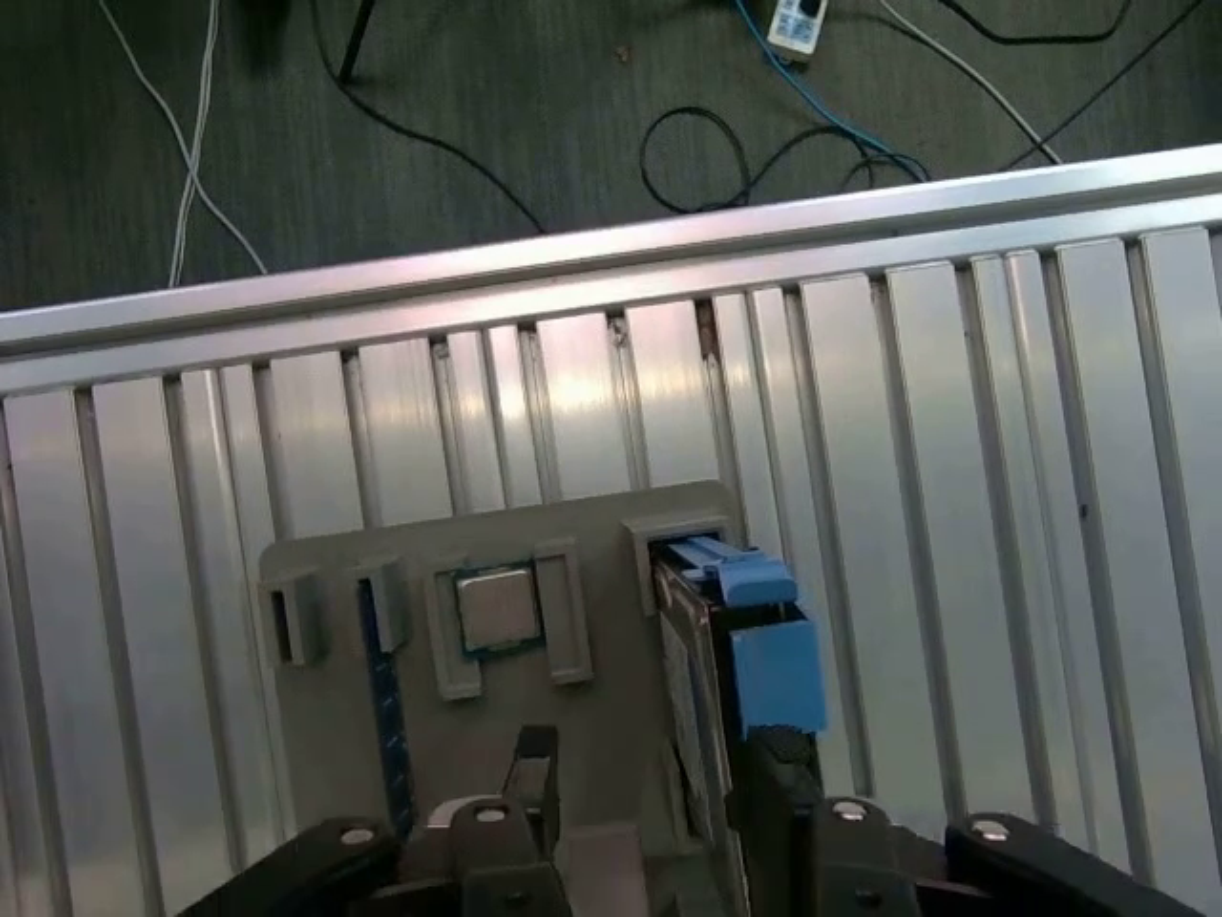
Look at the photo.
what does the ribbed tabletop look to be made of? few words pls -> Bare metal, probably aluminium
Quick one: is the object at (501, 608) under 1 cm wide? (yes/no) -> No.
The object at (764, 667) and the object at (501, 608): which one is nearer to the camera? -> object at (764, 667)
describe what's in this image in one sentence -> A black robot gripper reaches over a grey board with slotted holders containing computer parts, set on a ribbed metal table with loose cables on the dark floor behind it.
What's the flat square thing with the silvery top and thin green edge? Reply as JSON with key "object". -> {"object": "CPU"}
